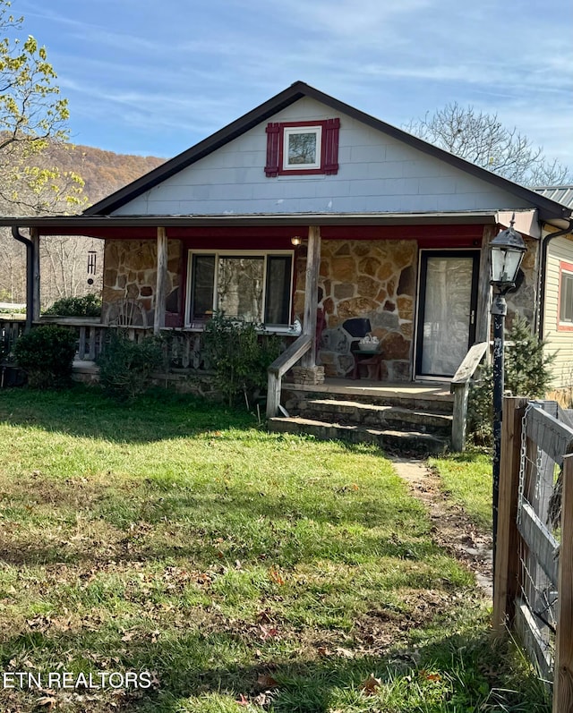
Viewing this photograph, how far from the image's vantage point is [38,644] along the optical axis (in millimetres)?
3387

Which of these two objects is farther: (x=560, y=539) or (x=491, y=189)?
(x=491, y=189)

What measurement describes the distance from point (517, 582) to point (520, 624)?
0.65 ft

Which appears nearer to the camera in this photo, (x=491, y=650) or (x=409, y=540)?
(x=491, y=650)

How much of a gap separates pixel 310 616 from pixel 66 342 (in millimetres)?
8914

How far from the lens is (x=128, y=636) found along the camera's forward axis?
3496mm

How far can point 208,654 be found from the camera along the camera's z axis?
3.35m

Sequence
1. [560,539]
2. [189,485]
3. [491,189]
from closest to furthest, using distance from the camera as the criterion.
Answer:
[560,539]
[189,485]
[491,189]

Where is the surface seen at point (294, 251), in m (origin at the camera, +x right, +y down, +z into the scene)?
(0.14, -1.89, 12.59)

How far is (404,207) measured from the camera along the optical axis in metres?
11.9

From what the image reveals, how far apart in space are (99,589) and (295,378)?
672 cm

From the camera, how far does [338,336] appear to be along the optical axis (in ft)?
40.2

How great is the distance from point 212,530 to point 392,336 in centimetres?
734

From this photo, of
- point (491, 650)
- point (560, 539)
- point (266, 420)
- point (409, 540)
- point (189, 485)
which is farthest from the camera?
point (266, 420)

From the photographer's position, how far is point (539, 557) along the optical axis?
2814 mm

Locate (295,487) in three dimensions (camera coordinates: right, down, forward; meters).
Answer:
(0.08, 1.21, 6.45)

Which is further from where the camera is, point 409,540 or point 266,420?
point 266,420

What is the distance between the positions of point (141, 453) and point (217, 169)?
749 cm

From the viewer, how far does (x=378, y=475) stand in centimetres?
713

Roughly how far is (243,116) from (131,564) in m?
10.1

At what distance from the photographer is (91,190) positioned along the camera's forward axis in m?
50.4

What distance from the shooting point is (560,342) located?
482 inches

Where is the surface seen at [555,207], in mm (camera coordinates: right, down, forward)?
(4011, -2216, 10398)
